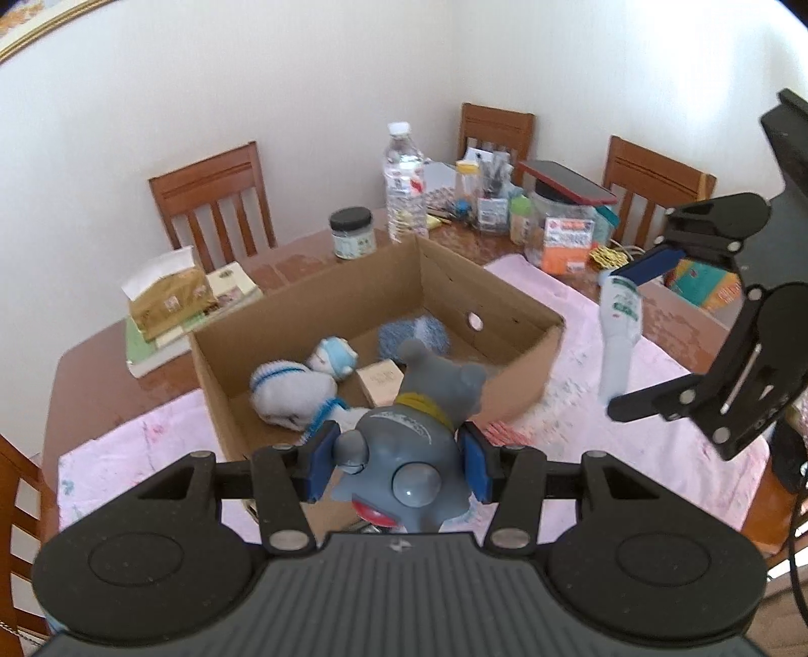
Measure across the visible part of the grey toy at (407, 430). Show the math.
Real span ≈ 7.3 cm
Edges: (395, 524), (419, 340)
Span in the image = √((419 − 395)² + (524 − 340)²) = 186 px
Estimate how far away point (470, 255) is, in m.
0.614
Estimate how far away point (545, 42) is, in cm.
93.3
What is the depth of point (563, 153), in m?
1.132
